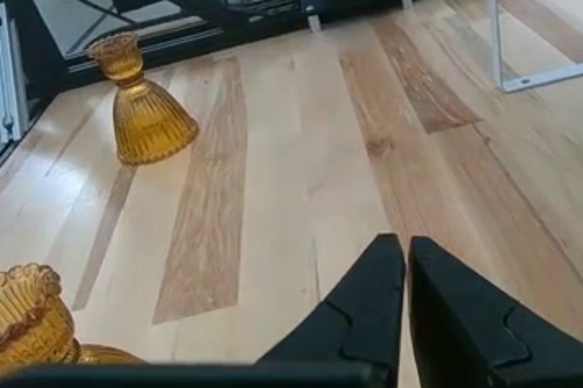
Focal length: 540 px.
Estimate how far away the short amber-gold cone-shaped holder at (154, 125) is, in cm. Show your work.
Physical size: about 10.0 cm
Edges: (127, 33), (162, 157)
Apparent size = sqrt((162 - 127)^2 + (157 - 33)^2) = 129 px
Depth = focal length * physical size / apparent size = 540 * 10.0 / 129 = 41.9 cm
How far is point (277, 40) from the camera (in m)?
0.597
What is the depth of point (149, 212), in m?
0.362
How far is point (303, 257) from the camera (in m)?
0.293
